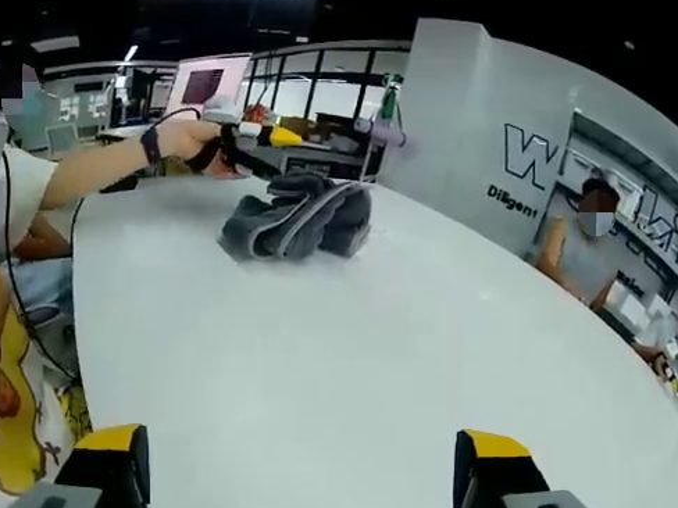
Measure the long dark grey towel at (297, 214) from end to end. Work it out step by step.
Physical span ≈ 22.8 cm
Edge pixels: (233, 213), (369, 217)
Span in pixels = √((369 − 233)² + (217 − 213)²) = 136 px
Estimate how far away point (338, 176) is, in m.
2.563
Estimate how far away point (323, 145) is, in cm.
257.8
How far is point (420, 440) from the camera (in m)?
0.207
